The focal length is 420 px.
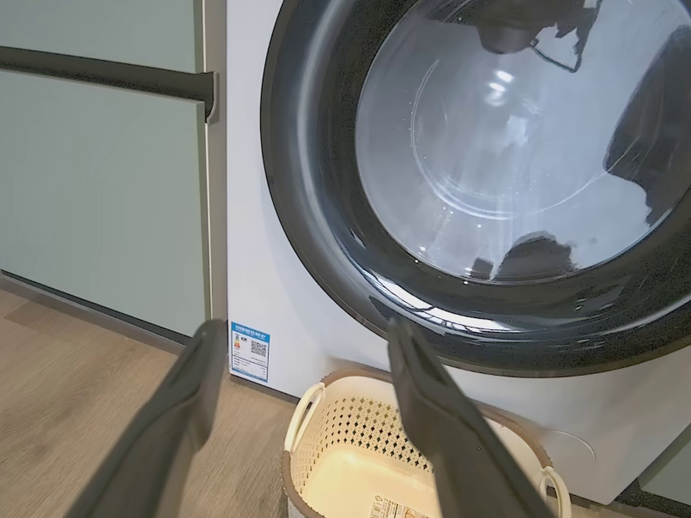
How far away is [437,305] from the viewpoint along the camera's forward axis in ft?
1.538

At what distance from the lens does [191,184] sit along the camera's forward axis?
1.709ft

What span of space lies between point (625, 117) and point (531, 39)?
0.331ft

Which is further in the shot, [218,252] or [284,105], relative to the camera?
[218,252]

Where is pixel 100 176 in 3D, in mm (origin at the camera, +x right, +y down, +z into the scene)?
(-345, -118, 563)

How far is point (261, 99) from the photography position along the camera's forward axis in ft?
1.333

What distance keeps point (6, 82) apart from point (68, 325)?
1.557ft

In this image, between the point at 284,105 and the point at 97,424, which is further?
the point at 97,424

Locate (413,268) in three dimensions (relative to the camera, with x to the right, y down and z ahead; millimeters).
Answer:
(75, 12, 477)

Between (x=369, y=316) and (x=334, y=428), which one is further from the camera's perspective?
(x=334, y=428)

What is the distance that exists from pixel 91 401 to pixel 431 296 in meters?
0.585

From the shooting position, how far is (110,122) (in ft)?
1.679

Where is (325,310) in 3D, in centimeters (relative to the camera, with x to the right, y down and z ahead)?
(-2.7, 6.9, 55.5)

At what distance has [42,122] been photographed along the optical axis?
1.805 ft

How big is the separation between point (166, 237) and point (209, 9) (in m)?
0.302

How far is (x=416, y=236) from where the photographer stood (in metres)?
0.475

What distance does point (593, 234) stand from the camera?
404 millimetres

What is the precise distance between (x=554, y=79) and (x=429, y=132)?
0.373ft

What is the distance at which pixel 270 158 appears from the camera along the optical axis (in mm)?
431

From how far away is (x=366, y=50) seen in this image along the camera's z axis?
387mm

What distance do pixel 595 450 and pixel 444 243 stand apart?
34.0 cm
